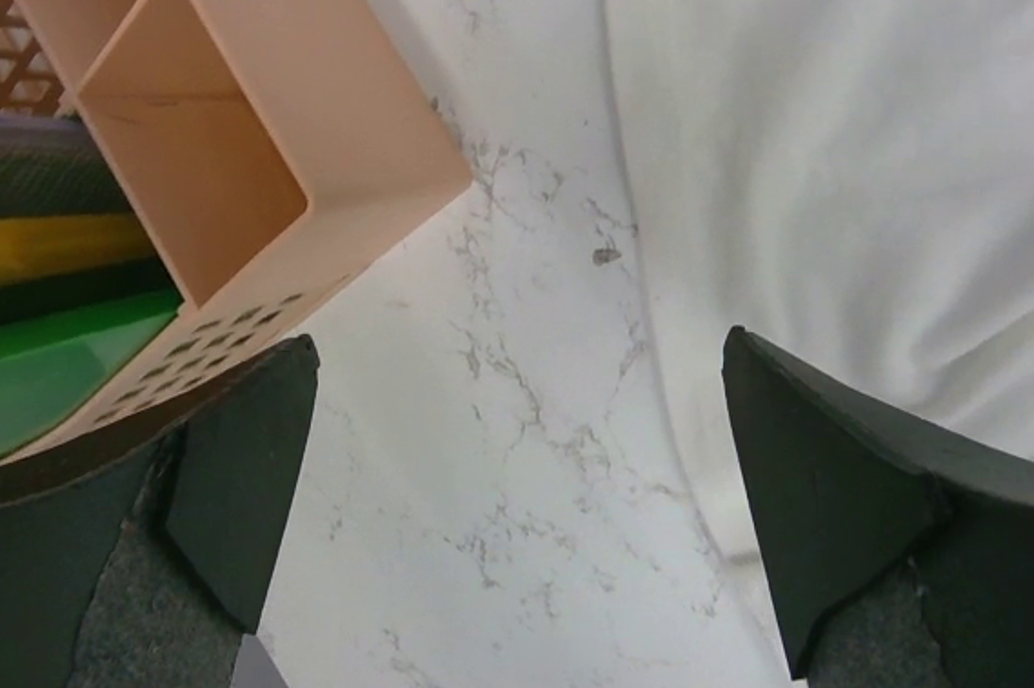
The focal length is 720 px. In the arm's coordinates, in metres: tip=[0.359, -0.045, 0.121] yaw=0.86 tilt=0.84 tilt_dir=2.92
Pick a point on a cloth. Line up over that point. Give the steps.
Cloth: pixel (851, 6)
Going straight down, the gripper lands at: (665, 270)
Error right in the picture ≈ 0.054 m
Error up in the picture ≈ 0.082 m
Picture right, in the arm's axes = (cos(yaw), sin(yaw)) = (cos(0.86), sin(0.86)) = (0.652, 0.758)
Picture up, in the arm's axes = (-sin(yaw), cos(yaw)) = (-0.758, 0.652)
Move = error right × picture right + error up × picture up = 0.054 × (0.652, 0.758) + 0.082 × (-0.758, 0.652) = (-0.027, 0.094) m
New position = tip + move = (0.359, -0.045) + (-0.027, 0.094) = (0.332, 0.049) m
Distance to move = √((-0.027)² + 0.094²) = 0.098 m
Lined up before the move (within 0.02 m)? 0.098 ≥ 0.02, so no
